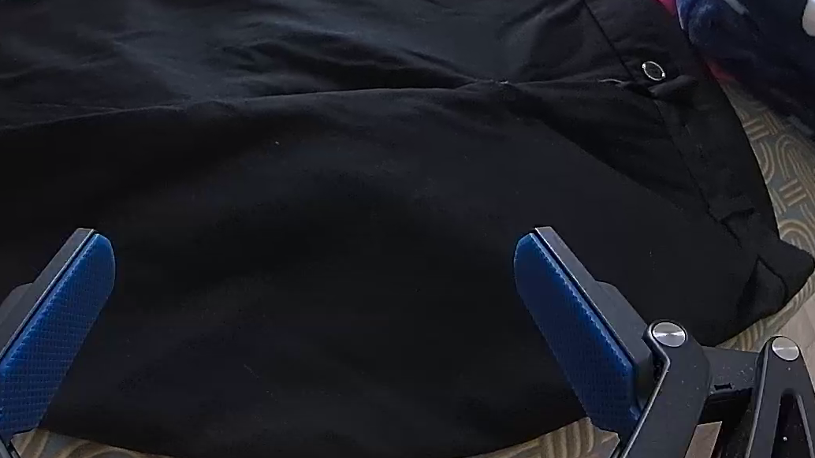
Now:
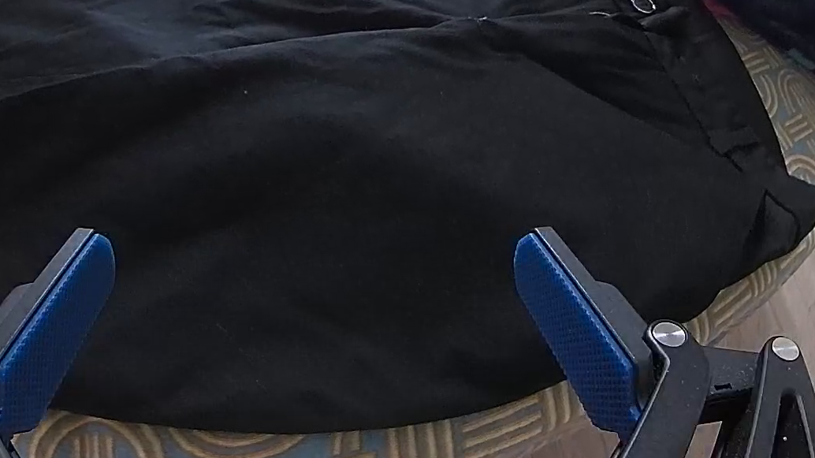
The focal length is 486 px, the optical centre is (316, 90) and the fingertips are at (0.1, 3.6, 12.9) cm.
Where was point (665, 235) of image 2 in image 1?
[664, 297]
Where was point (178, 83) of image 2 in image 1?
[211, 128]
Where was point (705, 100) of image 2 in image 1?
[706, 168]
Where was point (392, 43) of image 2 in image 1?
[418, 103]
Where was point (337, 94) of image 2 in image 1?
[367, 152]
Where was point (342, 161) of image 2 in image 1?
[371, 218]
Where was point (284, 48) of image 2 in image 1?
[315, 101]
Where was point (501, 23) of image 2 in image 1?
[522, 88]
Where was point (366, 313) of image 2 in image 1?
[387, 360]
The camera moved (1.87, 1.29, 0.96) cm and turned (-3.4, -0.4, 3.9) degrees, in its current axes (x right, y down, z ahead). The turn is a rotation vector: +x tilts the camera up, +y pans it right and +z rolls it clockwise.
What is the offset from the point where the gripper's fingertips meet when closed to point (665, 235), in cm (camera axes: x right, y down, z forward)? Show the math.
Same point in image 1: (664, 297)
Lens distortion: too large to triangulate
Estimated depth ≈ 16.8 cm
Right of the camera ≈ 15.6 cm
Down from the camera ≈ 6.5 cm
From the fingertips = (right, down, depth) - fingertips = (15.6, 6.5, 16.8) - (0.1, 3.6, 12.9) = (15.5, 2.9, 3.9) cm
Between the fingers? no
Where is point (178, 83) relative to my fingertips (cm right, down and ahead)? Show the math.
Same point in image 1: (211, 128)
Lens distortion: small
Without the rotation = (211, 128) rotated by (3.4, 0.4, -3.9) degrees = (217, 106)
Parallax in x = 217 - 178 = 39 px
Pixels from centre = 217 - 316 = -99 px
Depth = (focal length × move right - pixels from centre × move ahead) / parallax = (486 × 1.87 - (-99) × 0.96) / 39 = (908.82 - (-95.04)) / 39 = 1003.86 / 39 = 25.7 cm
Right of the camera ≈ -7.5 cm
Down from the camera ≈ -0.4 cm
From the fingertips = (right, down, depth) - fingertips = (-7.5, -0.4, 25.7) - (0.1, 3.6, 12.9) = (-7.6, -4.0, 12.8) cm
Between the fingers? no
